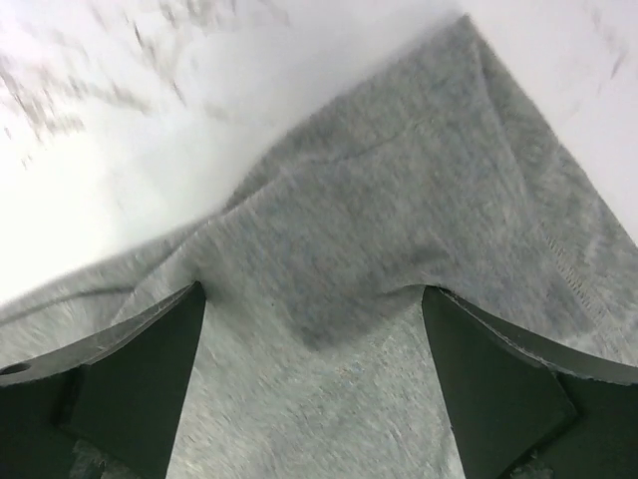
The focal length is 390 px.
Distance of pixel <363, 361> from the lens, in cm?
16.0 cm.

How much distance separates the camera from pixel <272, 15>, in cm?
12.8 cm.

What depth does the camera see pixel <31, 192> at, in cm?
15.8 cm.

Compute the depth of pixel <202, 329> in camera coordinates. Report lengths in cm.
16.1 cm.

